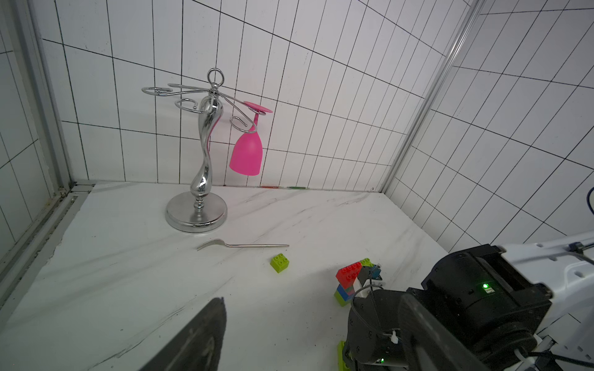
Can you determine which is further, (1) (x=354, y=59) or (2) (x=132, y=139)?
(1) (x=354, y=59)

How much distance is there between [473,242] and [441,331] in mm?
925

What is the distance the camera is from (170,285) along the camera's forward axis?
389 mm

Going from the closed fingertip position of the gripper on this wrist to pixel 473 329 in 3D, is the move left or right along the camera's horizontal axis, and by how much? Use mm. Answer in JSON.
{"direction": "right", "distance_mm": 142}

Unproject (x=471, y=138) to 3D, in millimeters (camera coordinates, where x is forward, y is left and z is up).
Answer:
(794, -624, 173)

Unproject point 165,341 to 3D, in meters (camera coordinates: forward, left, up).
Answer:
(0.322, 0.220, -0.225)

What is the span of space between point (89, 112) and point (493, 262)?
0.810 meters

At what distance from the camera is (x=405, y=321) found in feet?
0.281

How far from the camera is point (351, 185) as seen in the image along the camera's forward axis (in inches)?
40.20

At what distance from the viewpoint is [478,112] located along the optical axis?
2.546 feet

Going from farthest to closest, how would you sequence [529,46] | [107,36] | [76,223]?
[529,46], [107,36], [76,223]

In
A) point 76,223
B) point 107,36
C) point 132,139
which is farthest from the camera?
point 132,139

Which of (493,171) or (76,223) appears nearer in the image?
(76,223)

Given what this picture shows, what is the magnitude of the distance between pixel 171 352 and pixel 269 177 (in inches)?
30.10

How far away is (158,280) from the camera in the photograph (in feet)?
1.274

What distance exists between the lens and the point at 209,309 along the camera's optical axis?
84 mm

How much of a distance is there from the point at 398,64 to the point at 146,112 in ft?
2.729

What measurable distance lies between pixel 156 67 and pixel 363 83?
0.631m

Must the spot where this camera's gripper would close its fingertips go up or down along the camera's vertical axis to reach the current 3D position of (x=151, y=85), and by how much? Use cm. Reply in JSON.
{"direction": "up", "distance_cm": 29.0}

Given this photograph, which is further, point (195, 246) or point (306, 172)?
point (306, 172)

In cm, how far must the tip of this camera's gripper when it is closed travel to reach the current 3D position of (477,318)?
17.6

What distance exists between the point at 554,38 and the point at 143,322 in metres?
1.207

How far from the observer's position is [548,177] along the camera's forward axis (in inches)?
24.38

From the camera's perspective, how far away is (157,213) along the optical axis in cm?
50.8

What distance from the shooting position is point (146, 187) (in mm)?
566

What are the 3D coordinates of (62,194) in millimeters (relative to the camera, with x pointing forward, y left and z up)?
(501, 590, -18)

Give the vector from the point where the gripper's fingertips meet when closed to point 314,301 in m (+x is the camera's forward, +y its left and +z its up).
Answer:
(0.360, -0.016, -0.185)
